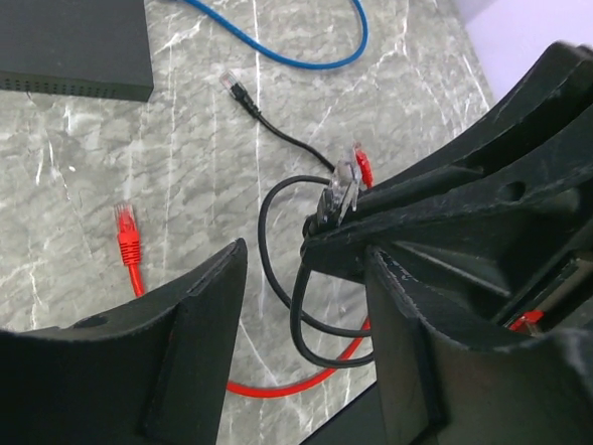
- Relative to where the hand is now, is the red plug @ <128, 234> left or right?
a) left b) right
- a)
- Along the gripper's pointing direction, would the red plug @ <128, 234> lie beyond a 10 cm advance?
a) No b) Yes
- a)
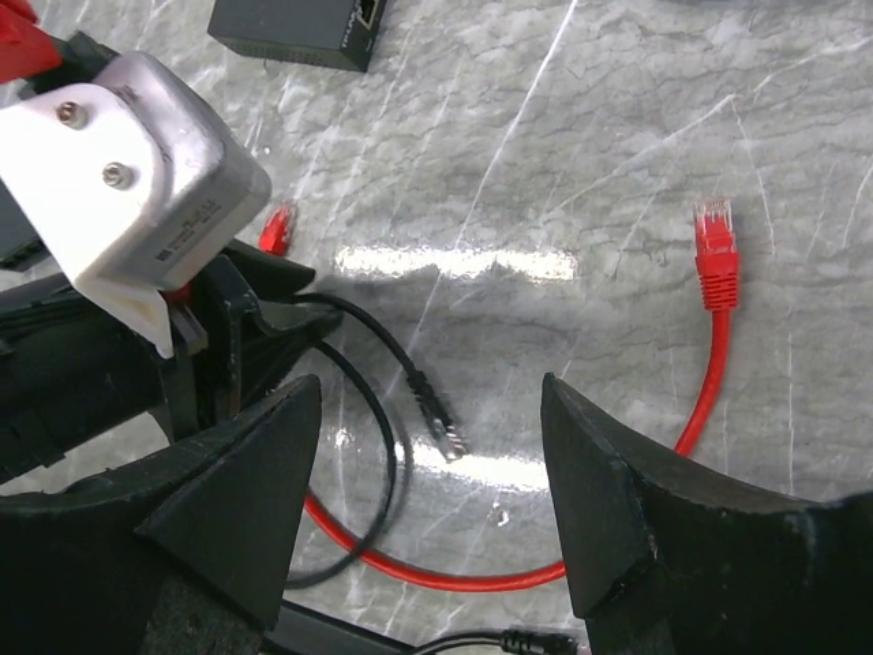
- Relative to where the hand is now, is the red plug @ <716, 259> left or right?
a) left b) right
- b)
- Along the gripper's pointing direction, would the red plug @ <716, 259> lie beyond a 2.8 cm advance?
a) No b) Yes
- b)
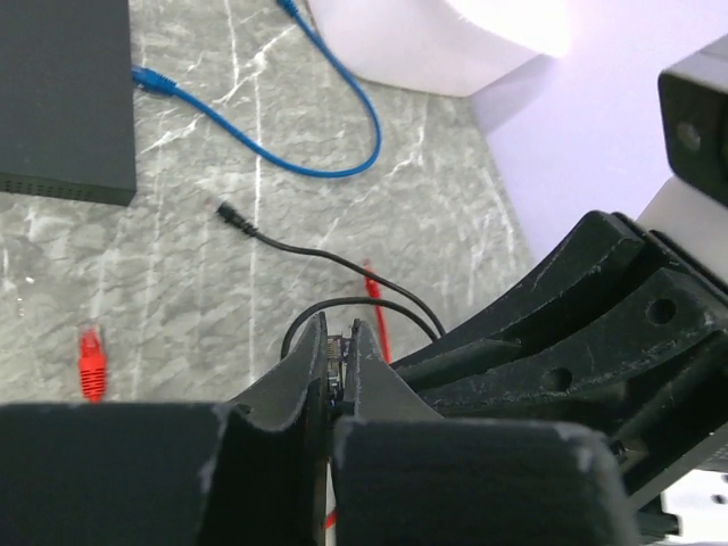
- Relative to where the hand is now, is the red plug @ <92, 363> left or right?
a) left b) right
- a)
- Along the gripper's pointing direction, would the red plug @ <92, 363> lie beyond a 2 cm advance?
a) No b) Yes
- b)
